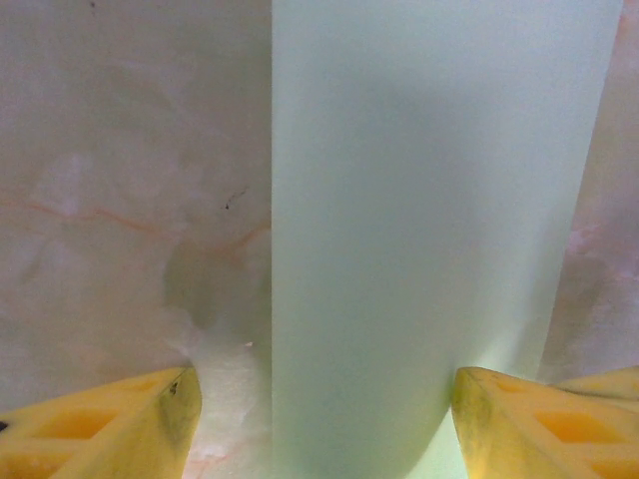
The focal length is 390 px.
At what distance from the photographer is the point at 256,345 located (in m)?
0.10

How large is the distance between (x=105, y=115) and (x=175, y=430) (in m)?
0.07

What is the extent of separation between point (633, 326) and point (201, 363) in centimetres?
14.8

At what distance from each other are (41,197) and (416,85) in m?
0.08

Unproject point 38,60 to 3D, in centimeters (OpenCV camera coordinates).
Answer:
(-4.8, -3.1, 6.6)

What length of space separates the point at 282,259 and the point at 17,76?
0.06 m

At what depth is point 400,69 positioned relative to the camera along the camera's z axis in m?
0.09

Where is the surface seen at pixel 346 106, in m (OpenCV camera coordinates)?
(0.006, -0.029, 0.085)

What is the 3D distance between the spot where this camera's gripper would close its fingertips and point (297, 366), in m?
0.009

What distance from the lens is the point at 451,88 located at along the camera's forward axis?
0.298 ft

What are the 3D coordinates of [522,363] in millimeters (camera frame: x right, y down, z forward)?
(66, 41, 127)

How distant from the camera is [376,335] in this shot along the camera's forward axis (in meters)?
0.10

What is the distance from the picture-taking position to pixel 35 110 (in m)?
0.07

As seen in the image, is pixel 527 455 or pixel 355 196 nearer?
pixel 527 455

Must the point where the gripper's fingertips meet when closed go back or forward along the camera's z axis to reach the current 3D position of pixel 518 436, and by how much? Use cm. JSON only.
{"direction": "back", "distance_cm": 3.1}

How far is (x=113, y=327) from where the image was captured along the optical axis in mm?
84

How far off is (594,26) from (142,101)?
108 mm

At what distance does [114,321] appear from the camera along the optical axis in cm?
8.4

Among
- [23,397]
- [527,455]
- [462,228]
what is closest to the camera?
[527,455]

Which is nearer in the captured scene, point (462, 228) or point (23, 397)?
point (23, 397)

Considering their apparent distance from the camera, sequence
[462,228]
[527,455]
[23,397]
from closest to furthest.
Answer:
[527,455] → [23,397] → [462,228]

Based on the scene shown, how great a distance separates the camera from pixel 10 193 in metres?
0.07

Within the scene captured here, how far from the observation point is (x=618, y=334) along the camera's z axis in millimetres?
137

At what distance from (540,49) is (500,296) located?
0.07 m

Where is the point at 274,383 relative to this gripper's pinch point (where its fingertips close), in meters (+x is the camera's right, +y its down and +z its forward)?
(-0.013, 0.007, 0.005)

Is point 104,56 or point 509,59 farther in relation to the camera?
point 509,59

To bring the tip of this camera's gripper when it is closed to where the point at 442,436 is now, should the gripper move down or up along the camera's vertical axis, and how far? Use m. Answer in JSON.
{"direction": "down", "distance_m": 0.032}
